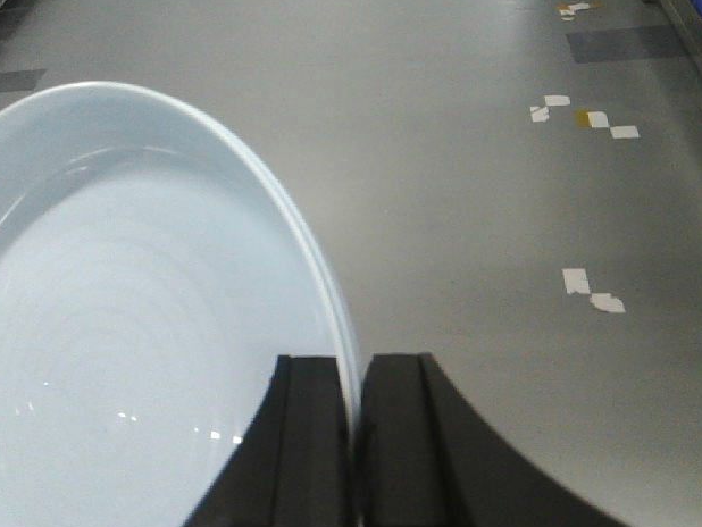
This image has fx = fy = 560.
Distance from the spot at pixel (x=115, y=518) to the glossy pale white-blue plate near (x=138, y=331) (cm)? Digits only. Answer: 5.0
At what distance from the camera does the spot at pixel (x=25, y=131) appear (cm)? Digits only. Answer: 15.5
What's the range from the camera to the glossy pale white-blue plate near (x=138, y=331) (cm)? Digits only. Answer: 15.9
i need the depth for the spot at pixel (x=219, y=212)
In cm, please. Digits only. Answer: 14.7
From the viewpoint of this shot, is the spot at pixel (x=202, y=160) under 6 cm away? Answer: no
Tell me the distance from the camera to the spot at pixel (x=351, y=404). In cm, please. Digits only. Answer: 10.3
